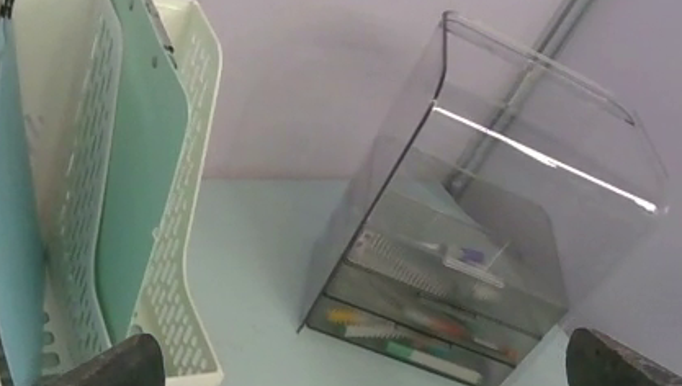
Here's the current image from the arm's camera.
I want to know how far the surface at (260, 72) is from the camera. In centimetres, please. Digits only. 83.7
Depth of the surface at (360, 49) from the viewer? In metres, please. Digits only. 0.889
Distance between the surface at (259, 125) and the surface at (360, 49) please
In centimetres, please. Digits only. 15.6
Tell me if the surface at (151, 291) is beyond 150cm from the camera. no
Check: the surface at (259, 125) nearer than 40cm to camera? no
